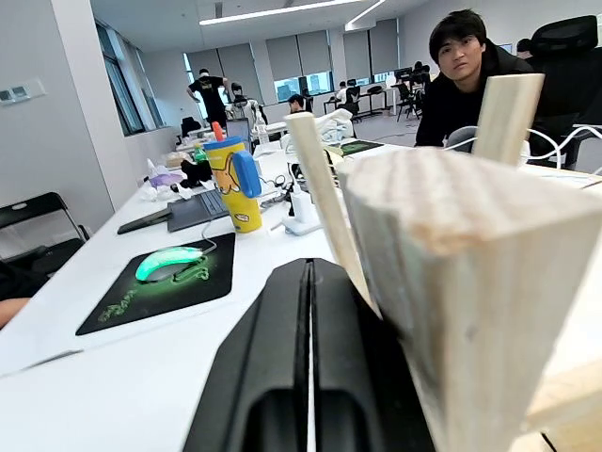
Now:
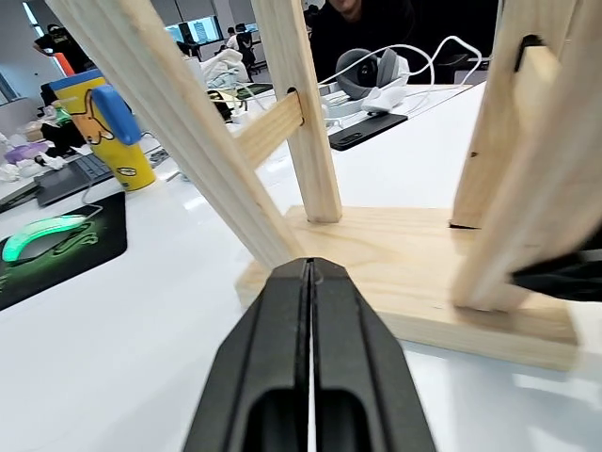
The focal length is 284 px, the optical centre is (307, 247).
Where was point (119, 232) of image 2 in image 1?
[227, 273]
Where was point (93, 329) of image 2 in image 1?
[194, 369]
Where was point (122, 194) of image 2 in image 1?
[233, 235]
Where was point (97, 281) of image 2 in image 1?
[203, 319]
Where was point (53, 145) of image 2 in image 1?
[186, 177]
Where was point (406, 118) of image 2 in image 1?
hidden
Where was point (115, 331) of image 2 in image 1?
hidden
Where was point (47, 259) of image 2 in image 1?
[168, 284]
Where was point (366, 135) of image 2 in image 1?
hidden
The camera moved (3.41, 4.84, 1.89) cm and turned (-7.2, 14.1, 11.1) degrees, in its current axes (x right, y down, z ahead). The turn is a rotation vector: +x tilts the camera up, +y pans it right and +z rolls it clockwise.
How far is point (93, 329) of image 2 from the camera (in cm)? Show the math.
Match in image 1: (194, 369)
Lens distortion: small
Corrected for the turn = (194, 369) rotated by (7.2, -14.1, -11.1) degrees = (138, 369)
Shift in x = 138 - 93 = 45 px
Pixels from centre = 138 - 307 = -169 px
Depth = (focal length × move right - pixels from centre × move ahead) / shift = (284 × 3.41 - (-169) × 1.89) / 45 = (968.44 - (-319.41)) / 45 = 1287.85 / 45 = 28.6 cm
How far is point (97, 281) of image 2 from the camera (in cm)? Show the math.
Match in image 1: (203, 319)
Lens distortion: small
Corrected for the turn = (203, 319) rotated by (7.2, -14.1, -11.1) degrees = (134, 316)
Shift in x = 134 - 97 = 37 px
Pixels from centre = 134 - 307 = -173 px
Depth = (focal length × move right - pixels from centre × move ahead) / shift = (284 × 3.41 - (-173) × 1.89) / 37 = (968.44 - (-326.97)) / 37 = 1295.41 / 37 = 35.0 cm
